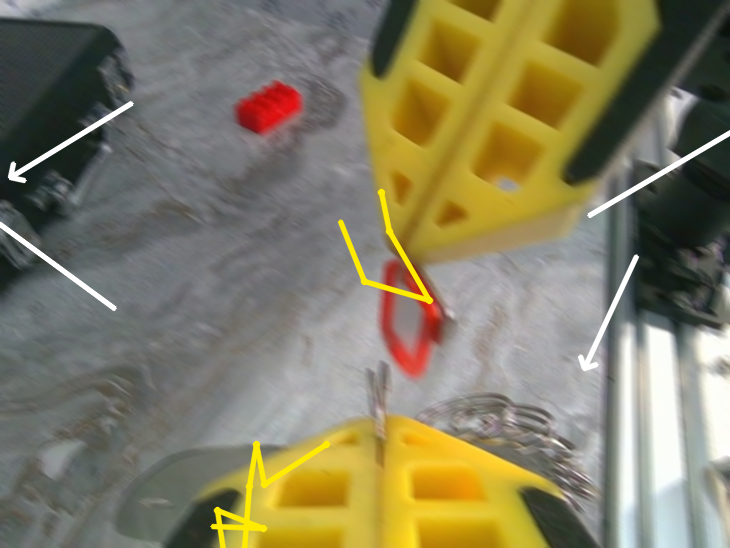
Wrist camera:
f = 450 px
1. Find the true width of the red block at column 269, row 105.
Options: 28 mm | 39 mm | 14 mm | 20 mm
39 mm
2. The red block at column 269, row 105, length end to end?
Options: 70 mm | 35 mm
70 mm
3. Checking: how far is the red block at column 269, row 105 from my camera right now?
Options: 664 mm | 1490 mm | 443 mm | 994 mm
443 mm
